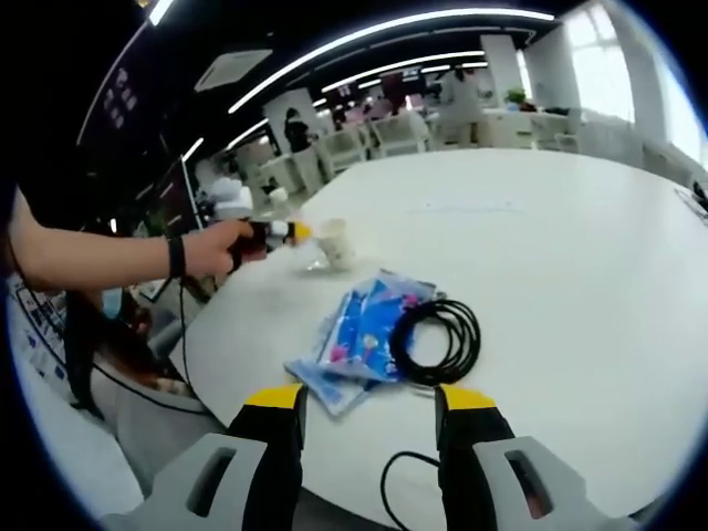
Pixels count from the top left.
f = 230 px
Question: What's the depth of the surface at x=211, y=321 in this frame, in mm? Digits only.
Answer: 466

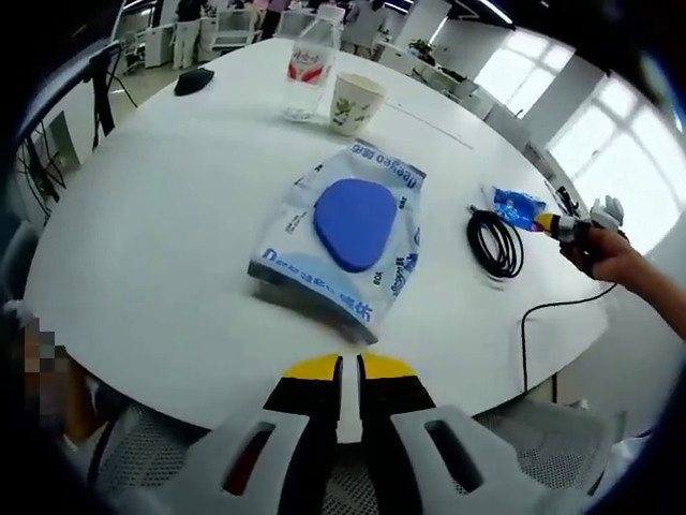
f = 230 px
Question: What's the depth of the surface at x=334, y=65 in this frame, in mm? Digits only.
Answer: 501

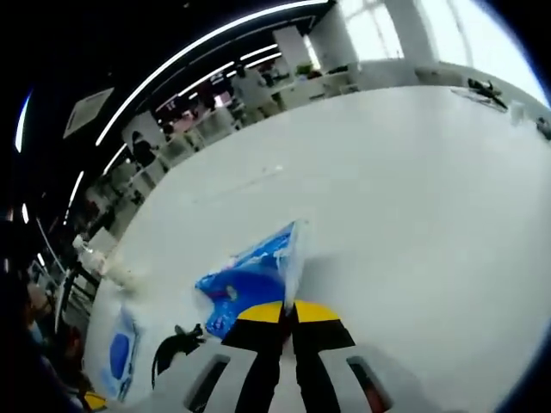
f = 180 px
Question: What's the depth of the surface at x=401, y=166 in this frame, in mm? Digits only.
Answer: 241

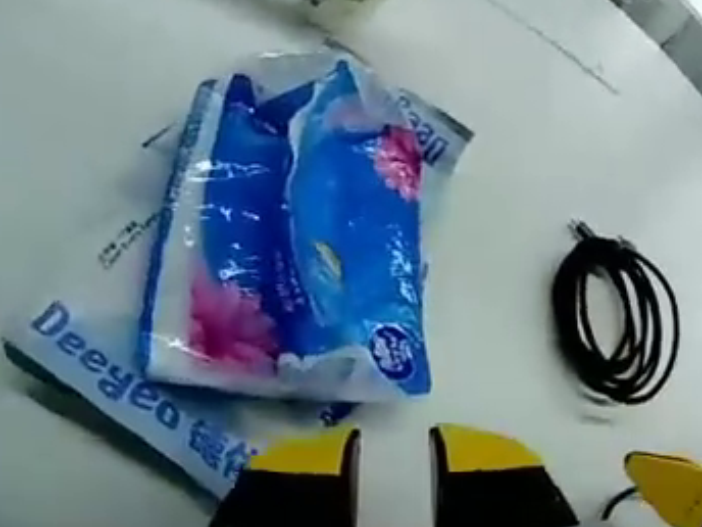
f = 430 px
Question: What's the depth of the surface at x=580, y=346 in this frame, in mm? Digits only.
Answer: 214

